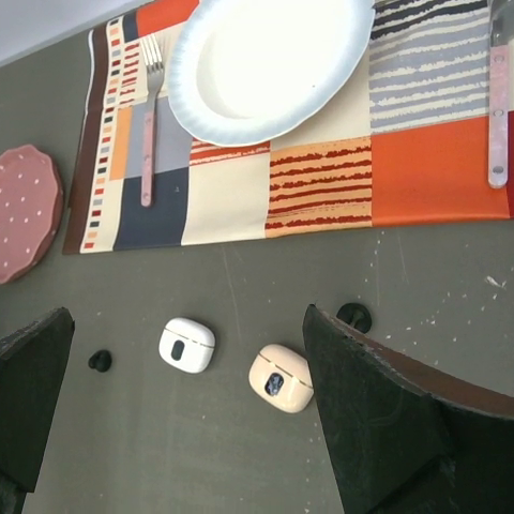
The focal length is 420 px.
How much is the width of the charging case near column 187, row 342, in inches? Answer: 2.1 inches
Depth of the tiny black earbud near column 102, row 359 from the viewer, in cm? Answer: 44.4 centimeters
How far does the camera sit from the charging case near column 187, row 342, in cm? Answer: 38.2 centimeters
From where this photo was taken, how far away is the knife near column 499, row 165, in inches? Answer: 11.9 inches
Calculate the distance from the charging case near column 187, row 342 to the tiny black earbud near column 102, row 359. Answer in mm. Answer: 115 millimeters
